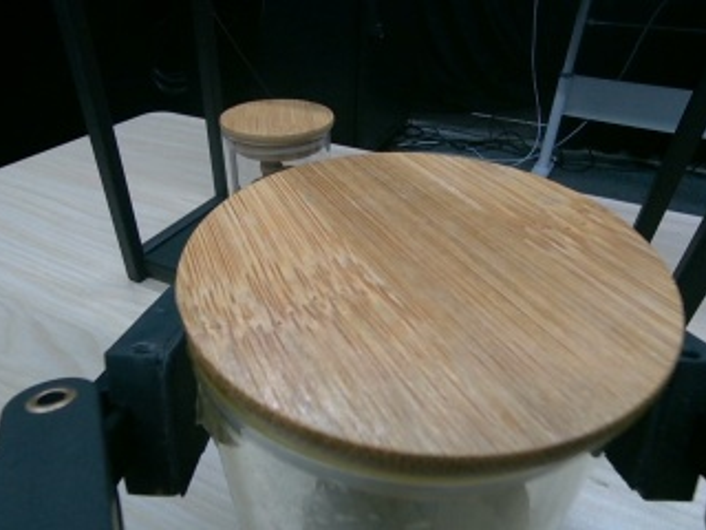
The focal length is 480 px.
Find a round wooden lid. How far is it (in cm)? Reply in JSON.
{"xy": [431, 312], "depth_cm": 6.7}
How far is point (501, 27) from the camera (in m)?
1.88
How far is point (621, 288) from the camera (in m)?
0.07
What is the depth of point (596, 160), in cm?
206.5
